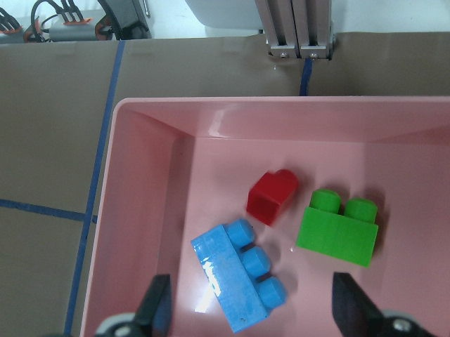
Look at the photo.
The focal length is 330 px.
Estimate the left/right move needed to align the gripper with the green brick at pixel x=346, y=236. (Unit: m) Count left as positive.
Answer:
-0.093
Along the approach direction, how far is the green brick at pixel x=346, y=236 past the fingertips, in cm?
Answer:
12.6
